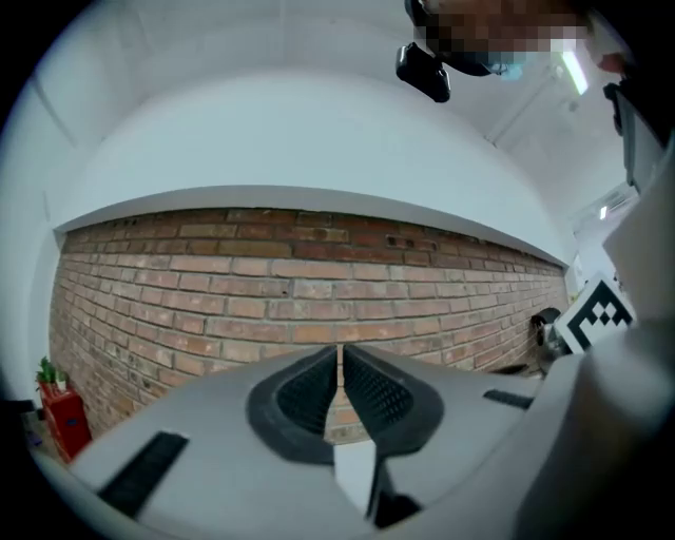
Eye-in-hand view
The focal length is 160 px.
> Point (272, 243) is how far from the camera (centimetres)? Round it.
45
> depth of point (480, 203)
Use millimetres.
511
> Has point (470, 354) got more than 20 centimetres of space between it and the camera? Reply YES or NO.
YES
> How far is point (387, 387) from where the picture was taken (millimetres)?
64
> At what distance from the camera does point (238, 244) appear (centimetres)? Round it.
43
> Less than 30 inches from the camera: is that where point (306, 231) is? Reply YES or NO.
YES
